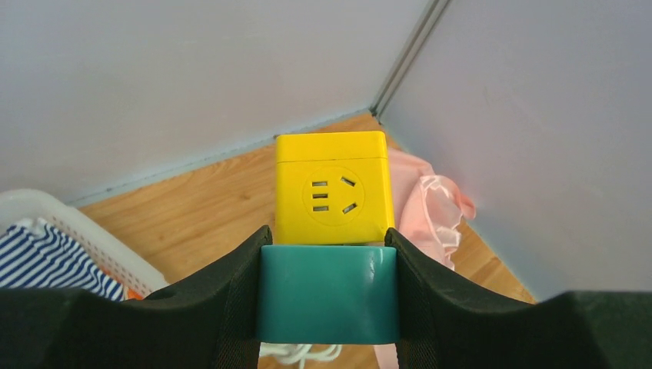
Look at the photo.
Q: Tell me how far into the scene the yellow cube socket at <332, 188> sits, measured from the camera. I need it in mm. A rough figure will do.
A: 150 millimeters
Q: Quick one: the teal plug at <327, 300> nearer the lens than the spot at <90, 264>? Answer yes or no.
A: Yes
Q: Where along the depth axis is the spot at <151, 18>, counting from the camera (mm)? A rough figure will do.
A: 352 millimeters
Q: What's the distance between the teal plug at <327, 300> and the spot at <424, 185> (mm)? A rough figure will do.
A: 636 millimeters
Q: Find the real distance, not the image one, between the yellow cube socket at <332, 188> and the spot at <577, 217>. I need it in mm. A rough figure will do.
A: 654 millimeters
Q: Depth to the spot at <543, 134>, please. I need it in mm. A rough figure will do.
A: 606 millimeters
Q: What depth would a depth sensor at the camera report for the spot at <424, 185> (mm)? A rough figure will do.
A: 707 millimeters
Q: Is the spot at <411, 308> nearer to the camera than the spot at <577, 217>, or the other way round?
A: The spot at <411, 308>
